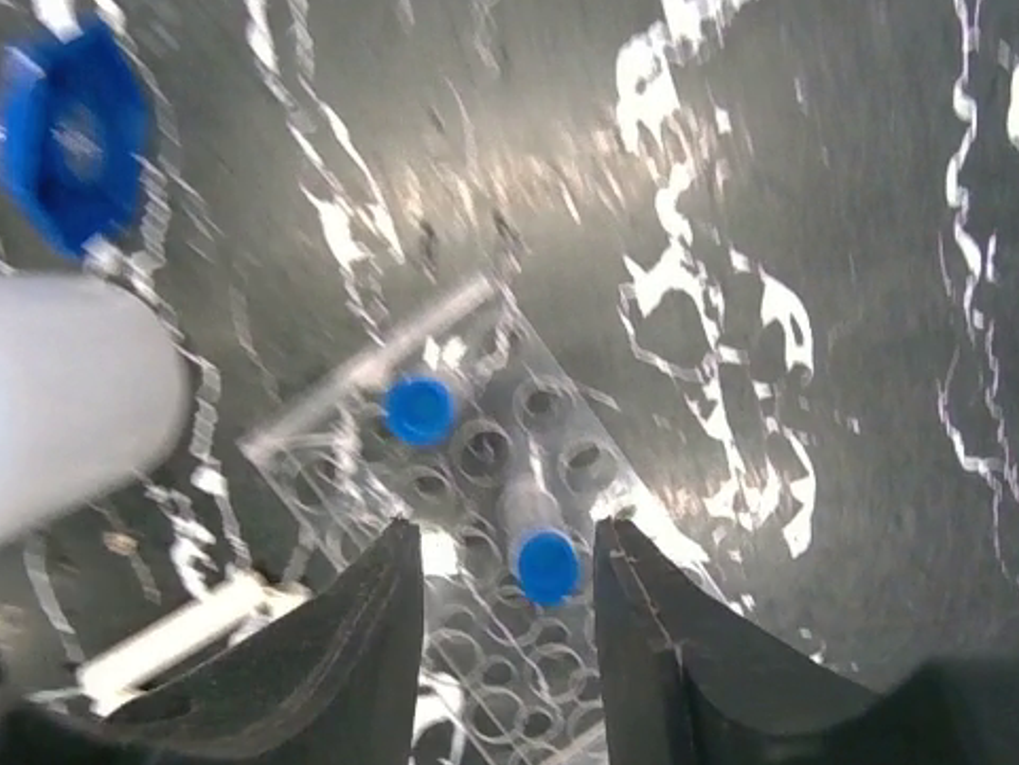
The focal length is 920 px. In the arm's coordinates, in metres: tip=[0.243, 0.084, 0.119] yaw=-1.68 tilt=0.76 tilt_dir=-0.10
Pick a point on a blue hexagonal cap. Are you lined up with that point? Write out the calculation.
Blue hexagonal cap: at (75, 115)
Where the gripper would land, going straight down: (492, 437)
Offset right in the picture ≈ -0.100 m
Offset up in the picture ≈ 0.083 m
Picture right, in the arm's axes = (cos(yaw), sin(yaw)) = (cos(-1.68), sin(-1.68)) = (-0.109, -0.994)
Picture up, in the arm's axes = (-sin(yaw), cos(yaw)) = (0.994, -0.109)
Move = offset right × picture right + offset up × picture up = -0.100 × (-0.109, -0.994) + 0.083 × (0.994, -0.109) = (0.093, 0.090) m
Target = tip + move = (0.243, 0.084) + (0.093, 0.090) = (0.336, 0.174) m
Length of the move = √(0.093² + 0.090²) = 0.129 m
Lined up (within 0.02 m)? 0.129 ≥ 0.02, so no
